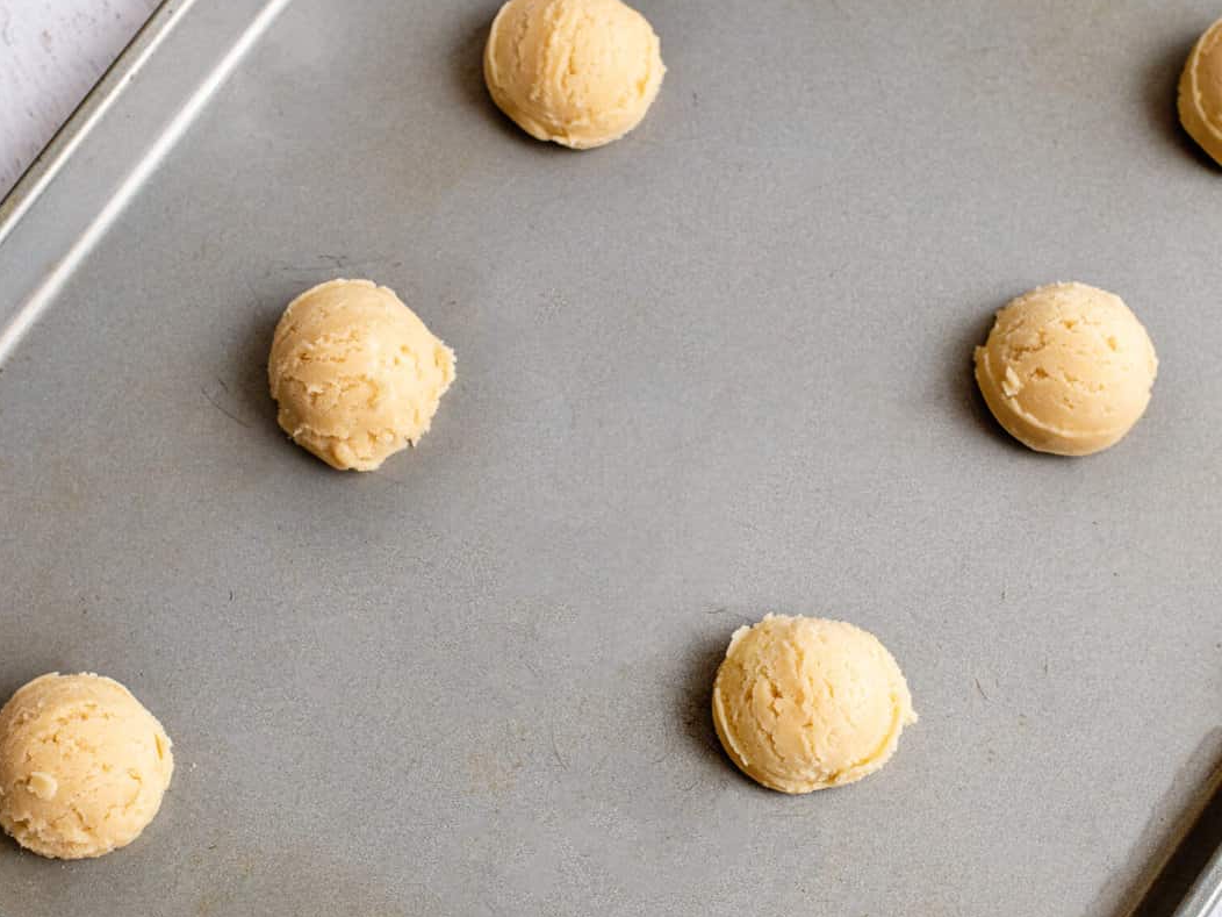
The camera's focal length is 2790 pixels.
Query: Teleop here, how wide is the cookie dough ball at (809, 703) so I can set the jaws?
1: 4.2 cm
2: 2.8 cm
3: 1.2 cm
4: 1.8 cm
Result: 1
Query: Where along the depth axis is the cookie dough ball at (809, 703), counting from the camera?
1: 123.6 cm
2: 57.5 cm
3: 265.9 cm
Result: 2
